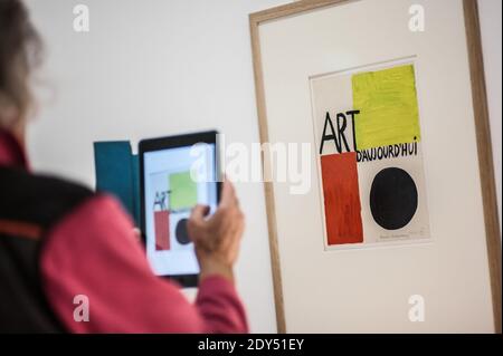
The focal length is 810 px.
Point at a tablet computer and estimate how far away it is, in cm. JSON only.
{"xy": [176, 199], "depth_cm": 129.0}
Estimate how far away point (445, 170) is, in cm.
126.7
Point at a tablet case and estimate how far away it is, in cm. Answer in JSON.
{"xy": [119, 174], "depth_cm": 140.9}
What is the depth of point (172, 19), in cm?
150.0
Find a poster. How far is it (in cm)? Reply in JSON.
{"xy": [369, 156], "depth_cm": 131.8}
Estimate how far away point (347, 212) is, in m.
1.339
